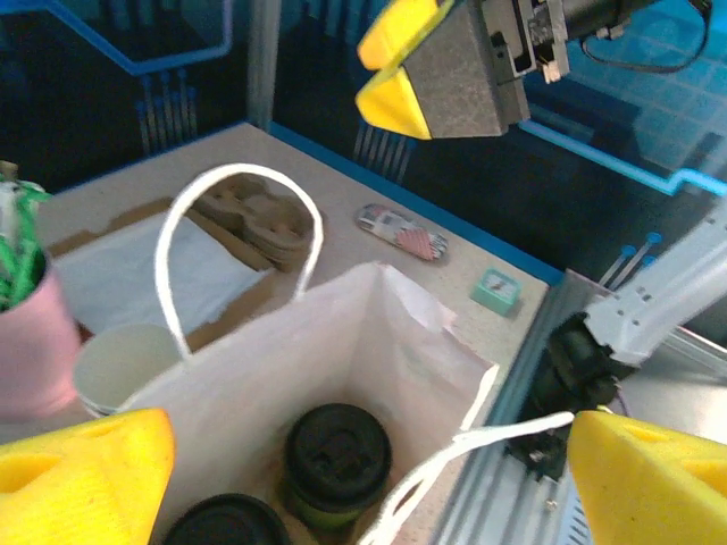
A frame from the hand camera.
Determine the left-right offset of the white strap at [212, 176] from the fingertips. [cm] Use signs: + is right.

-7.5

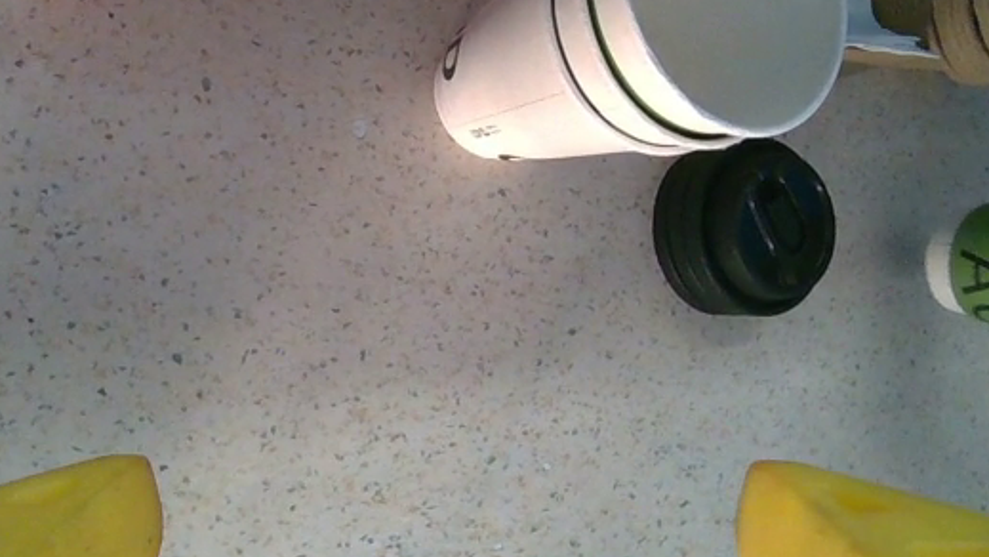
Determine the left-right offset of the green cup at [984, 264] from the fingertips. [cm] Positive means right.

28.5

